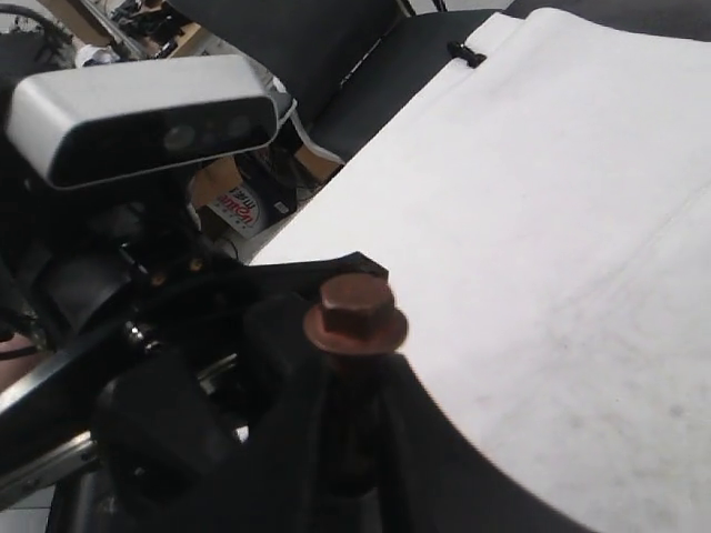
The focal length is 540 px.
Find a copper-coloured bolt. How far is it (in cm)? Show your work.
Location: (357, 321)
Endpoints: (356, 273), (356, 354)
Size in the image = 354 − 273 = 81 px
True size ≈ 1.6 cm
Depth = focal length × true size ÷ size in the image = 540 × 1.6 ÷ 81 = 10.7 cm
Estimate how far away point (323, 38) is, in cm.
148.7
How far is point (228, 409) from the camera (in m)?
0.18
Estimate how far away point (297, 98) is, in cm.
149.5
